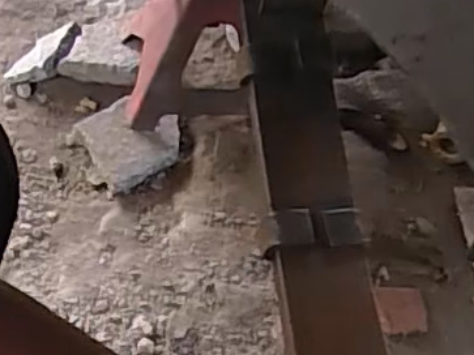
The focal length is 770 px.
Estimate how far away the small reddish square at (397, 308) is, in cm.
80.0
